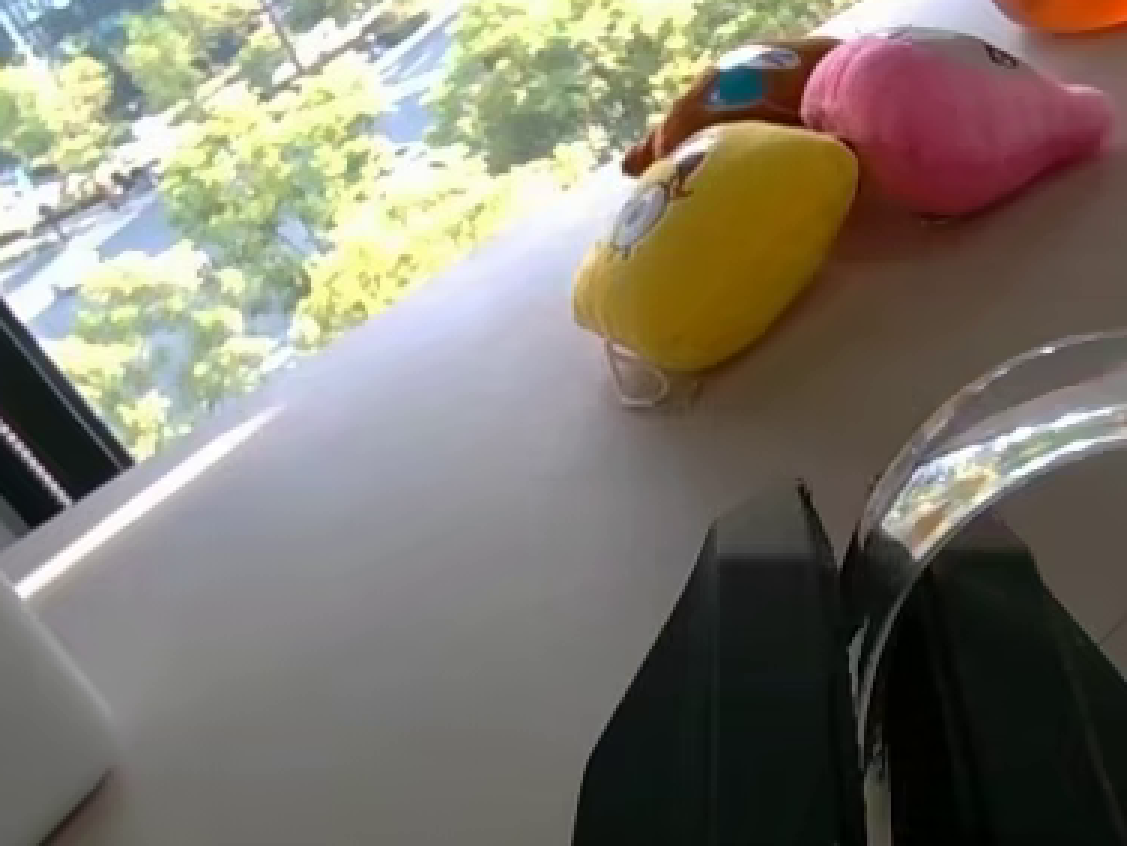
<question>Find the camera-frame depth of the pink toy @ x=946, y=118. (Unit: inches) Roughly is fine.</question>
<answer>Roughly 14 inches</answer>
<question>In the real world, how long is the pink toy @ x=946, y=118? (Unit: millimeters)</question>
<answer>Roughly 82 millimeters</answer>
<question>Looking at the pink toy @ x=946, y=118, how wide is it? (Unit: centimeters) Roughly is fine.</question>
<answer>Roughly 5 centimeters</answer>
